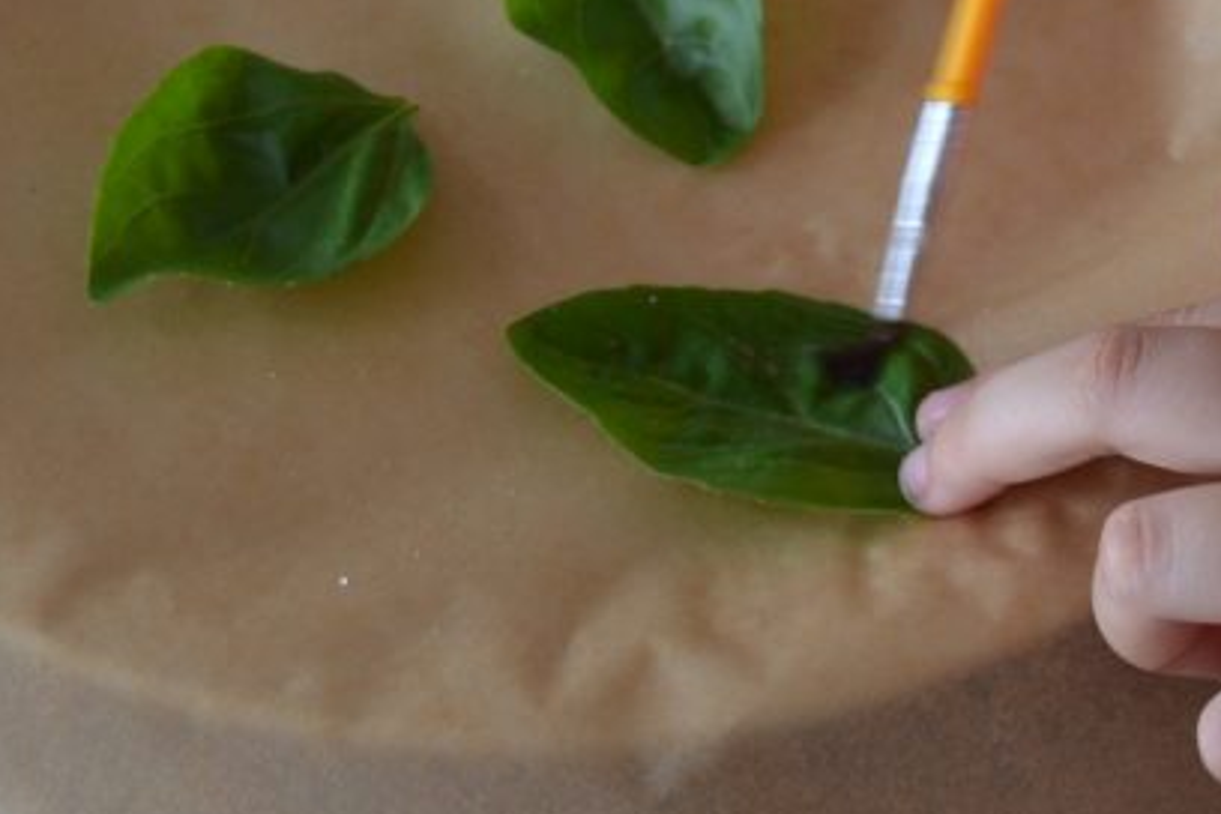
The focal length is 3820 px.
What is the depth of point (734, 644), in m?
0.41
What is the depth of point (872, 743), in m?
0.41
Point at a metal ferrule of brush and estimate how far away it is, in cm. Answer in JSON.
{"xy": [914, 204], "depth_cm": 42.8}
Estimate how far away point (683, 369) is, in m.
0.42
